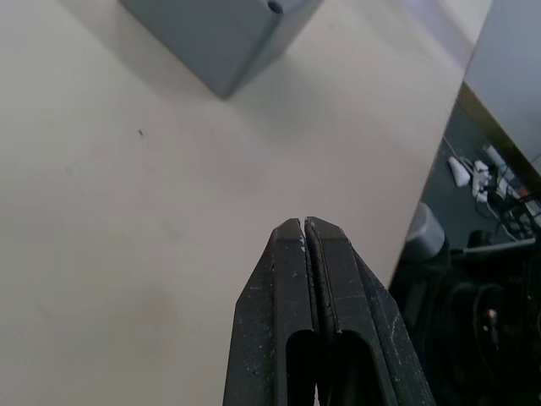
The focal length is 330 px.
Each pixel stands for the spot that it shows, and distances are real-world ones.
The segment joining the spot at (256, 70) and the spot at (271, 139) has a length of 3.8 centimetres.
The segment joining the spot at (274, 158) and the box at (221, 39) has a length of 6.4 centimetres.
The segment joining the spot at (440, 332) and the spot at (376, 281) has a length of 29.1 centimetres.
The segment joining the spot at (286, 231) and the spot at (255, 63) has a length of 11.5 centimetres.
